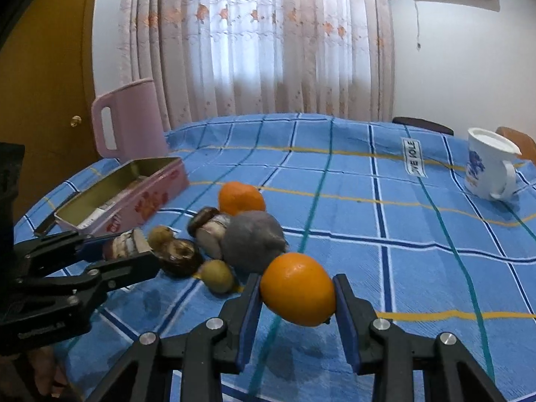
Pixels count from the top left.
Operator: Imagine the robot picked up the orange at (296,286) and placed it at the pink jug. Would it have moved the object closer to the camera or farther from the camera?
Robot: farther
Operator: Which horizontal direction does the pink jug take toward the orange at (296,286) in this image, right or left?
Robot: right
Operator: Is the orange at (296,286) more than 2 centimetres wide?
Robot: Yes.
